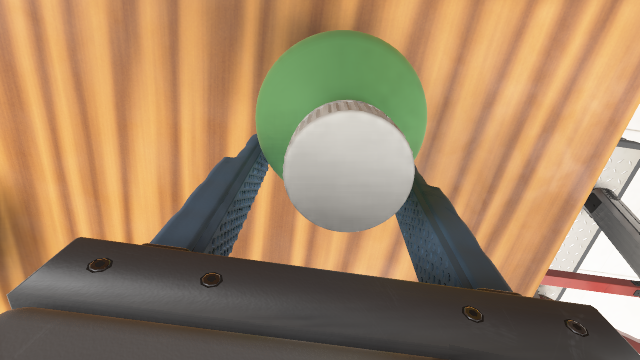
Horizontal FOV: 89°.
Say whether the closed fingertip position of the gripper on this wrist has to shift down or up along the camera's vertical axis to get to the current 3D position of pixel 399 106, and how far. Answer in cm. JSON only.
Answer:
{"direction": "up", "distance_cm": 1.9}

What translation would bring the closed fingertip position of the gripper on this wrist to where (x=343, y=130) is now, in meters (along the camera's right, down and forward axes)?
(0.000, -0.002, -0.116)

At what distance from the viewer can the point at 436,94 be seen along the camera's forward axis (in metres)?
0.30

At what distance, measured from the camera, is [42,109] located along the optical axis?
12.67 inches

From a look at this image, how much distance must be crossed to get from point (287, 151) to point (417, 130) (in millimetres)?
77

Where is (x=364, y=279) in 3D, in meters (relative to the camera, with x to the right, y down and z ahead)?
(0.011, 0.024, 0.078)

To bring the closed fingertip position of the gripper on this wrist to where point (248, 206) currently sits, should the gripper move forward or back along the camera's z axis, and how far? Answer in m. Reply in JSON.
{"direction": "back", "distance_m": 0.052}

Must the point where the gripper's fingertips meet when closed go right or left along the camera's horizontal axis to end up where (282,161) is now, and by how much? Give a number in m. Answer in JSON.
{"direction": "left", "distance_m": 0.024}

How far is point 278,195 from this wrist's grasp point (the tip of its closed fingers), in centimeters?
15.8

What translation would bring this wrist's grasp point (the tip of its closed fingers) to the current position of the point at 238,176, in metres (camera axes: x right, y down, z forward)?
(-0.042, 0.010, -0.065)

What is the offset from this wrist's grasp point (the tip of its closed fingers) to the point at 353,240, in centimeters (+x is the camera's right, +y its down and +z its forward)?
(3.3, 8.2, 16.8)

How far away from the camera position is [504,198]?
347mm

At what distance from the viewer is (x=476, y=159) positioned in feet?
1.08

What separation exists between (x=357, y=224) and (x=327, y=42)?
0.268ft

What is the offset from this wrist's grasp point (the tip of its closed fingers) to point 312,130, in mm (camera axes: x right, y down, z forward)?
(-8, -2, -116)

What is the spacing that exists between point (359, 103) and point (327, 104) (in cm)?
1.1

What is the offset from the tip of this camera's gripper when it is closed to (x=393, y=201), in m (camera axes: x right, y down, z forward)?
(0.016, 0.019, -0.108)

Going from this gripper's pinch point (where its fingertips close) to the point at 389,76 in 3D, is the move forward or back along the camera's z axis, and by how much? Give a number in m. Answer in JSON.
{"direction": "back", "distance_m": 0.072}

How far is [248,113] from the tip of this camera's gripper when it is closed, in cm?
14.4

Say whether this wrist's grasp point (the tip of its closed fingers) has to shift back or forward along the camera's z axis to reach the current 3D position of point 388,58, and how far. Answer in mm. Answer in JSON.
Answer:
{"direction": "back", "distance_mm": 69}
